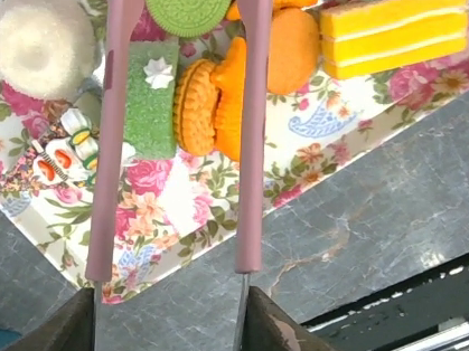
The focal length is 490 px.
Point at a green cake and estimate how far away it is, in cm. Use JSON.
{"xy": [152, 55], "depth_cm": 23.1}
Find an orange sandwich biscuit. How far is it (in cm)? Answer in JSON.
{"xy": [196, 91], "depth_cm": 23.3}
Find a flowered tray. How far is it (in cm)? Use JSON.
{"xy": [337, 119], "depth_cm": 27.9}
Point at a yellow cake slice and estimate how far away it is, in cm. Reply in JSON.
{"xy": [393, 30], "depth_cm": 23.1}
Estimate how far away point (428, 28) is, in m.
0.231
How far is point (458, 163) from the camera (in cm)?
29.2
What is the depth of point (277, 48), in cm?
24.4
